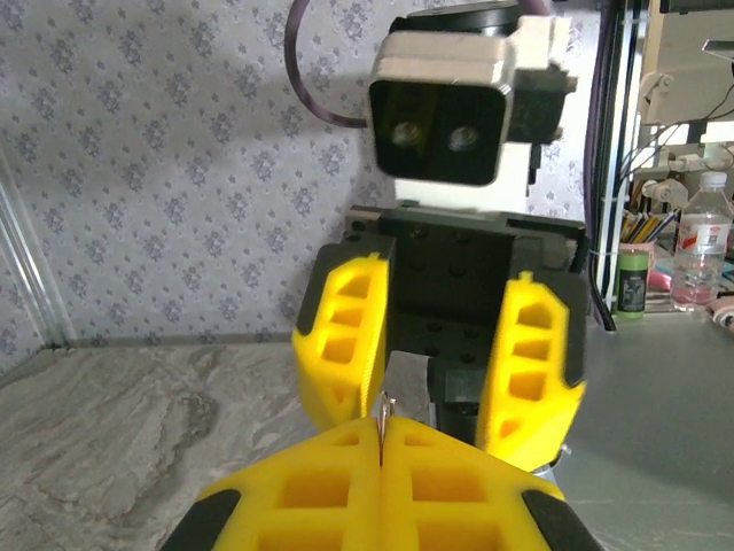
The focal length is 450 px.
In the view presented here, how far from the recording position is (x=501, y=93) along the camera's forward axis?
12.4cm

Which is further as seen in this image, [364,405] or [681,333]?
[681,333]

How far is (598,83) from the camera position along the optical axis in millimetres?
634

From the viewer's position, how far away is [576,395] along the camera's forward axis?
0.409ft

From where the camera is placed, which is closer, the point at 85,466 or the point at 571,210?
the point at 85,466

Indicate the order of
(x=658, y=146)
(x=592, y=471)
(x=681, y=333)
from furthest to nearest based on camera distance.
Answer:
(x=681, y=333) → (x=658, y=146) → (x=592, y=471)

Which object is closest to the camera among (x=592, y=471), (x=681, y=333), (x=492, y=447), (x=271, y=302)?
(x=492, y=447)

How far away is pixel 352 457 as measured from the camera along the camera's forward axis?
0.07 meters

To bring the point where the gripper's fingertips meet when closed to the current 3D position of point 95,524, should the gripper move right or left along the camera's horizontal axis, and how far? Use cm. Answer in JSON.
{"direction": "left", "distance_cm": 29.2}

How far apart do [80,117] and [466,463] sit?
2.888ft

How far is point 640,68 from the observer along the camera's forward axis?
607mm

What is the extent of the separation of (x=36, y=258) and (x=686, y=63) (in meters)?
1.11

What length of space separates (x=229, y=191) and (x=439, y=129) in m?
0.69

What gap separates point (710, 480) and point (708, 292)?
40.7 centimetres

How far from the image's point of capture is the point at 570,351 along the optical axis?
0.433 feet

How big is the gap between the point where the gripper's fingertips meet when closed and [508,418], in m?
0.05

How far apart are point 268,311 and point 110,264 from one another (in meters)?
0.31

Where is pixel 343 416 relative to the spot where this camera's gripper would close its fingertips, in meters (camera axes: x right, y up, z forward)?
(-0.010, -0.005, 0.035)

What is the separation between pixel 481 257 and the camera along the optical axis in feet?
0.56

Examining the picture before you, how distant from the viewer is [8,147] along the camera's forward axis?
76.3 centimetres

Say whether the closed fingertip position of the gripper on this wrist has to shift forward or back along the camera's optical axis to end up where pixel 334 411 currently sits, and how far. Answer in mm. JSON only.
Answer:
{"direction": "forward", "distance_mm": 35}

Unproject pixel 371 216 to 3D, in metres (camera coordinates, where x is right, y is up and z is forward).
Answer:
(-0.001, 0.024, 0.185)

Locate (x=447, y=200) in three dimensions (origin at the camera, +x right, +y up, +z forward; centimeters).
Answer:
(3.3, 3.3, 19.8)

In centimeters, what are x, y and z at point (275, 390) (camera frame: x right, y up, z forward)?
(-14.1, -16.6, 65.3)

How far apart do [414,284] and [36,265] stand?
3.005ft

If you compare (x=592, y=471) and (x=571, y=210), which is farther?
(x=571, y=210)

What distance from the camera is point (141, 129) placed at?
2.417 feet
